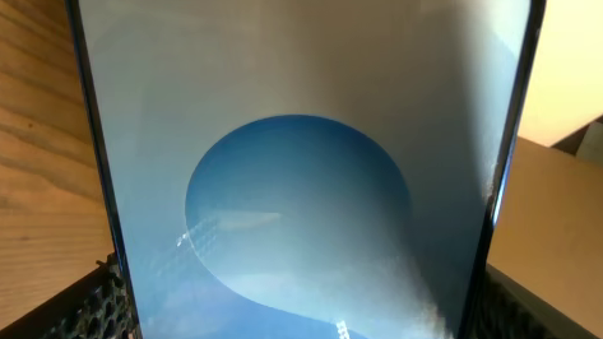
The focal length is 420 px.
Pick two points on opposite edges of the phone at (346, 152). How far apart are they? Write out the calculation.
Physical size ≈ 7.5 cm
Endpoints: (96, 152), (510, 152)
Apparent size = 510 − 96 = 414 px
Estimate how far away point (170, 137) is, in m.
0.07
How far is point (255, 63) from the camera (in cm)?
6.9
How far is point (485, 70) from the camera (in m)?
0.07
